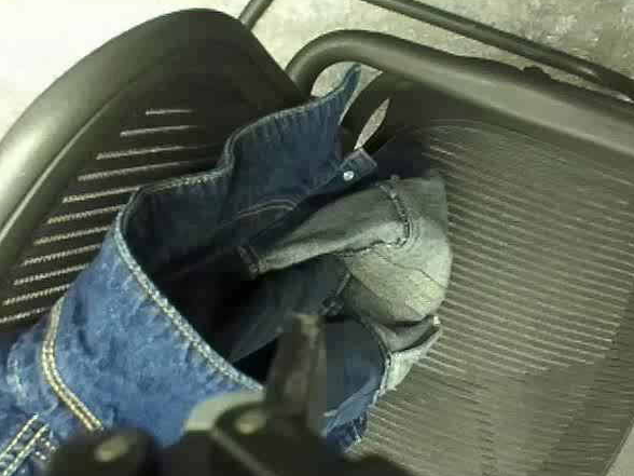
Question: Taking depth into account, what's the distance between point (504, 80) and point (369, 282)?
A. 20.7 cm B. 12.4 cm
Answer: A

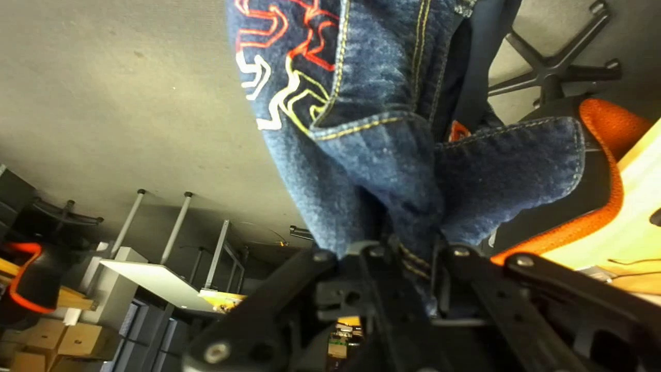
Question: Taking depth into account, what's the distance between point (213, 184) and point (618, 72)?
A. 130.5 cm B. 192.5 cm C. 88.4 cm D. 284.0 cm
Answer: D

